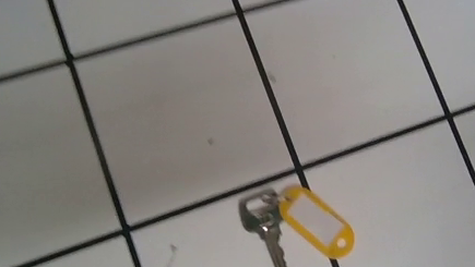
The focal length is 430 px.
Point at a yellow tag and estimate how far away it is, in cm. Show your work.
Position in the image: (305, 210)
Endpoints: (282, 192), (350, 251)
Apparent size = sqrt((350 - 282)^2 + (251 - 192)^2) = 90 px
Actual size ≈ 5.0 cm
Depth = focal length * actual size / apparent size = 430 * 5.0 / 90 = 23.9 cm
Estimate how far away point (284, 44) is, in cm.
25.6
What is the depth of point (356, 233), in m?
0.245
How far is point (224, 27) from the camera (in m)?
0.253
